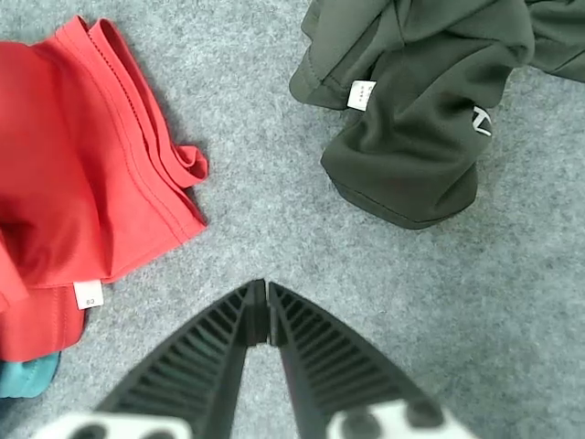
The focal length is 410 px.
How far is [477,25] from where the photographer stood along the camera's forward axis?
0.20 meters

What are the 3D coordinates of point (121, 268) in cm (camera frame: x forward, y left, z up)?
(25.2, 10.3, -2.9)

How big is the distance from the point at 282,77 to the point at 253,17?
0.04 metres

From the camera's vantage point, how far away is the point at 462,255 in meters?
0.23

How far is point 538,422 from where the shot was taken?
228mm

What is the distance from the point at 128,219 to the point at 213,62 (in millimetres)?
108

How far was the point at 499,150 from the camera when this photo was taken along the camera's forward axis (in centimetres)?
23.3

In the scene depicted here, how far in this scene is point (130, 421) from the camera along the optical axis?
75mm

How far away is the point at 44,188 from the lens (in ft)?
0.71

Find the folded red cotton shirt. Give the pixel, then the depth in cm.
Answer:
(83, 165), 24.3 cm

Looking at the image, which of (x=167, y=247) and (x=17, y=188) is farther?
(x=167, y=247)

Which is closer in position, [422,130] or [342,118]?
[422,130]

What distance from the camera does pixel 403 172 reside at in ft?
0.68

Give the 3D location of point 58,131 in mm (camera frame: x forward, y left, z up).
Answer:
(230, 129, 49)

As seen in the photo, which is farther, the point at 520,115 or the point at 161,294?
the point at 161,294

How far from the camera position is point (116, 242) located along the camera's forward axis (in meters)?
0.25

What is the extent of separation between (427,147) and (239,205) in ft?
0.37

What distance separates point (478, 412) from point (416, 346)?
49 mm
